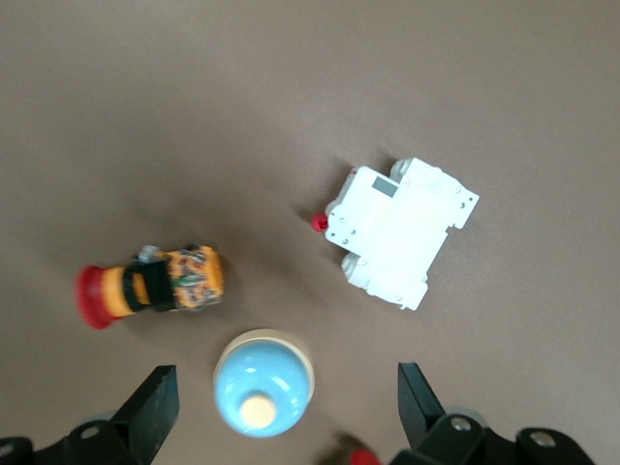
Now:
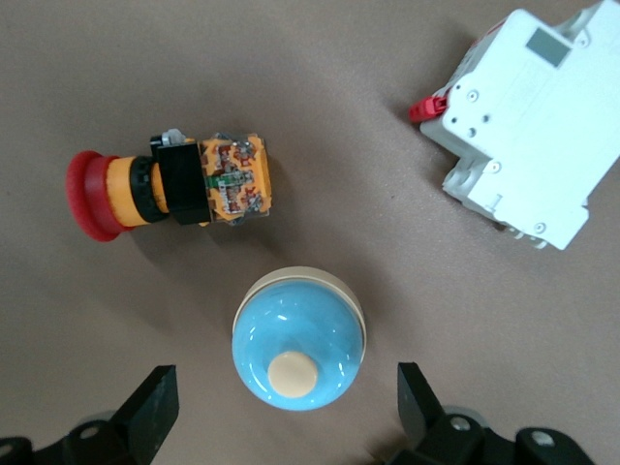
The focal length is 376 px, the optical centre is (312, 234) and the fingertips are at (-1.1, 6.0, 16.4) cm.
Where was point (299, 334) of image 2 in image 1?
[263, 380]
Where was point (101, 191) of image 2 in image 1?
[98, 293]
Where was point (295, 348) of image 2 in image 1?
[260, 391]
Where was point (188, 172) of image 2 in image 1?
[159, 278]
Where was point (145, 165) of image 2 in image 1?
[129, 273]
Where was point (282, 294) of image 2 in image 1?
[248, 353]
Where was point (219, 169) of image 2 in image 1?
[180, 274]
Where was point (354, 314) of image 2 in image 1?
[297, 361]
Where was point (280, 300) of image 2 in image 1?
[247, 358]
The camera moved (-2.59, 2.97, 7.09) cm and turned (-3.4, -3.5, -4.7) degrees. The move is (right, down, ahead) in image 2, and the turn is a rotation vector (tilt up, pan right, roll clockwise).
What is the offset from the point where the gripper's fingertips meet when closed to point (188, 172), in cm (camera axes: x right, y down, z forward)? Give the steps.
Same point in image 1: (159, 278)
Lens distortion: small
Without the rotation = (159, 278) rotated by (3.4, 3.5, 4.7) degrees = (184, 243)
Parallax in y = 243 - 172 = 71 px
Pixels from centre = 243 - 234 = 9 px
Depth = (focal length × move down - pixels from centre × move ahead) / parallax = (376 × 2.97 - 9 × 7.09) / 71 = (1116.72 - 63.81) / 71 = 1052.91 / 71 = 14.8 cm
Right of the camera = (x - centre x) × depth / focal length = (188 - 312) × 14.8 / 376 = -4.9 cm
Down from the camera = (y - centre y) × depth / focal length = (172 - 234) × 14.8 / 376 = -2.4 cm
From the fingertips = (right, down, depth) - fingertips = (-4.9, -2.4, 14.8) - (-1.1, 6.0, 16.4) = (-3.8, -8.4, -1.6) cm
Is that point where the fingertips would close? no
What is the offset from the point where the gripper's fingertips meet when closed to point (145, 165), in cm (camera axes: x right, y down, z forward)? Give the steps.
Same point in image 1: (129, 273)
Lens distortion: small
Without the rotation = (129, 273) rotated by (3.4, 3.5, 4.7) degrees = (156, 236)
Parallax in y = 236 - 165 = 71 px
Pixels from centre = 236 - 234 = 2 px
Depth = (focal length × move down - pixels from centre × move ahead) / parallax = (376 × 2.97 - 2 × 7.09) / 71 = (1116.72 - 14.18) / 71 = 1102.54 / 71 = 15.5 cm
Right of the camera = (x - centre x) × depth / focal length = (145 - 312) × 15.5 / 376 = -6.9 cm
Down from the camera = (y - centre y) × depth / focal length = (165 - 234) × 15.5 / 376 = -2.8 cm
From the fingertips = (right, down, depth) - fingertips = (-6.9, -2.8, 15.5) - (-1.1, 6.0, 16.4) = (-5.8, -8.8, -0.9) cm
Is that point where the fingertips would close? no
